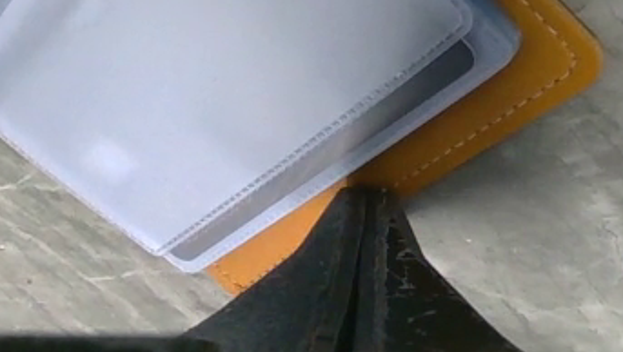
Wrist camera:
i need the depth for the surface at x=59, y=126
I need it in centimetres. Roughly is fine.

15

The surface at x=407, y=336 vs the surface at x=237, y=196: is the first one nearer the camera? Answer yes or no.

Yes

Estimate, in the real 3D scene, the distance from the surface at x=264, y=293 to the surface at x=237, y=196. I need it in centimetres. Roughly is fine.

6

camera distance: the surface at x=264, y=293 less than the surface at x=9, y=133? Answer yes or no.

Yes

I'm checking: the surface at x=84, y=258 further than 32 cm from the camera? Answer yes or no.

No

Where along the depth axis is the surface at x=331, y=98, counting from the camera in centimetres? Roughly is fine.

13

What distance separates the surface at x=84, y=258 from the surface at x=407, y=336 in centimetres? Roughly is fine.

14

